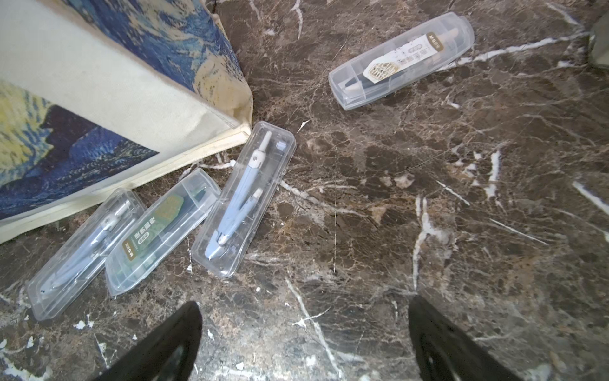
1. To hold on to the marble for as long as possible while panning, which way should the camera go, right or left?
Right
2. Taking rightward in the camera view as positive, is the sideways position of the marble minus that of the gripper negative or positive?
Positive
